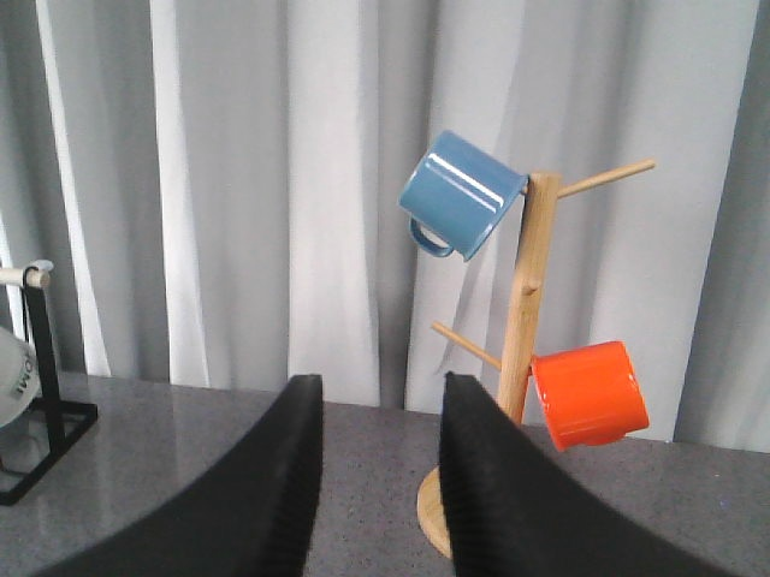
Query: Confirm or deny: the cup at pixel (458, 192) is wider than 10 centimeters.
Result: nope
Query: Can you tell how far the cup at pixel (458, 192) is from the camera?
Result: about 39.6 centimeters
